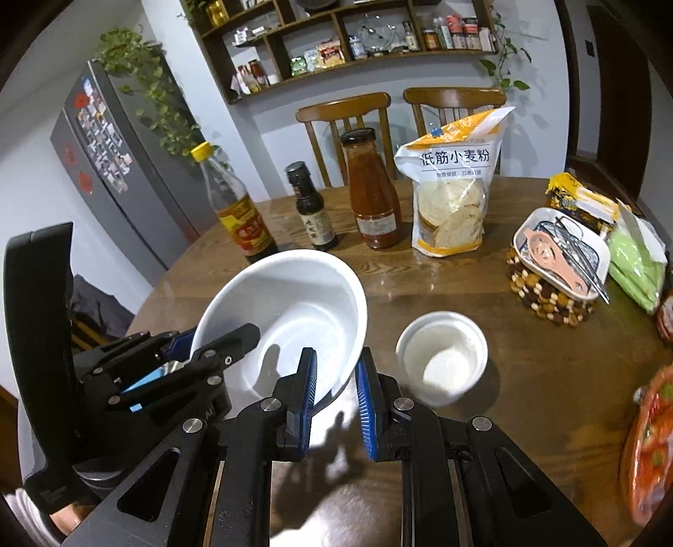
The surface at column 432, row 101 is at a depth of 31 inches.
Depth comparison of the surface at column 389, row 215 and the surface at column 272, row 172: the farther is the surface at column 272, row 172.
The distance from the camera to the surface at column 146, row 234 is 48 inches.
